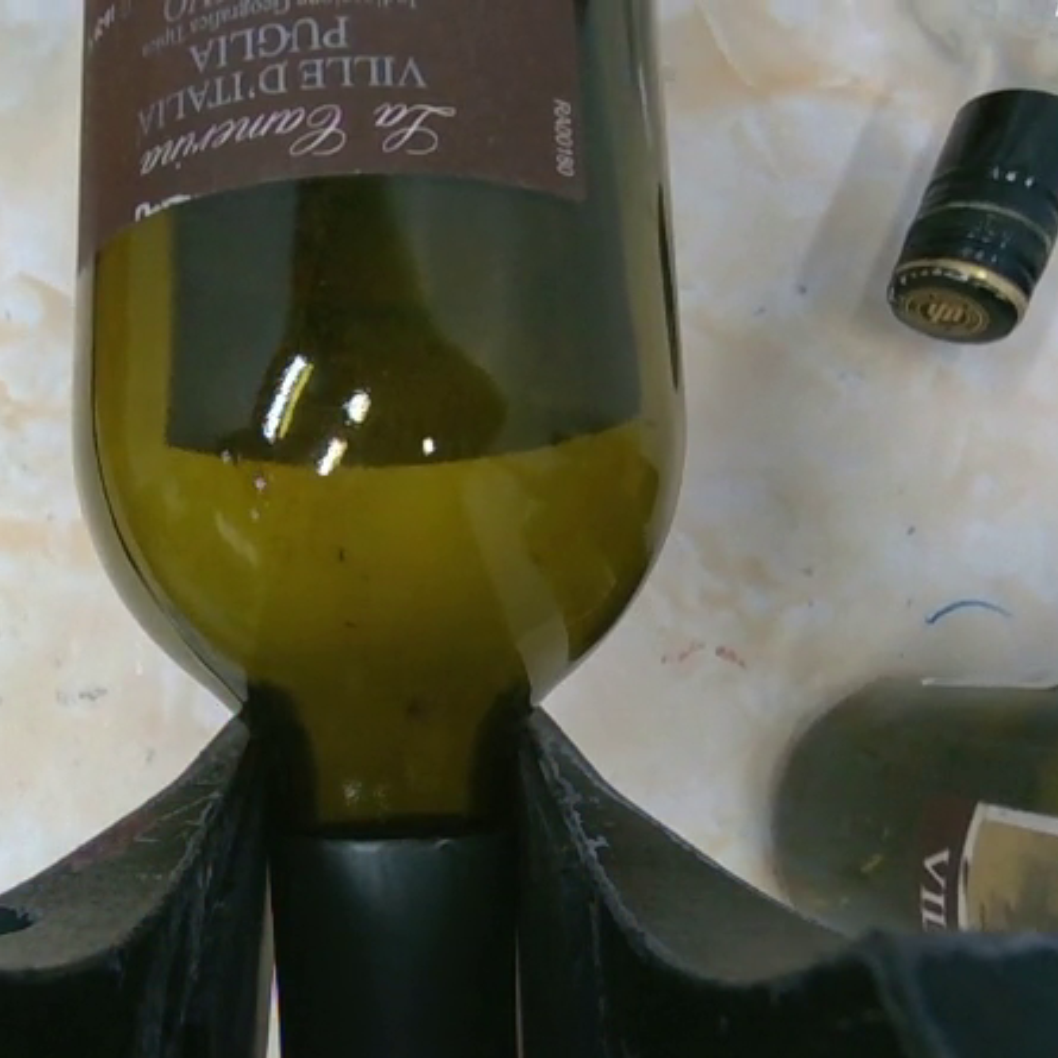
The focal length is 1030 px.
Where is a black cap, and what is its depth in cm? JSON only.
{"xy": [1018, 141], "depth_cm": 21.5}
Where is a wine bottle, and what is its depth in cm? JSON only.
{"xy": [381, 343], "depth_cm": 9.6}
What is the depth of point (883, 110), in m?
0.264
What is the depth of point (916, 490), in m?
0.255
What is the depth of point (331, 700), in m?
0.108
